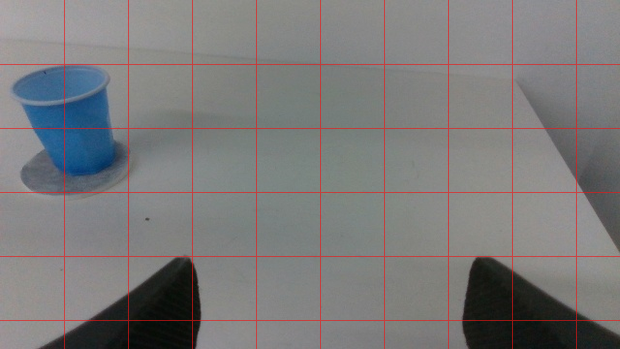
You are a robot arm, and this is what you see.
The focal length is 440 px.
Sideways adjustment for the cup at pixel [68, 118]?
19.3 cm left
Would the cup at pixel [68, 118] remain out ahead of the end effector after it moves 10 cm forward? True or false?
True
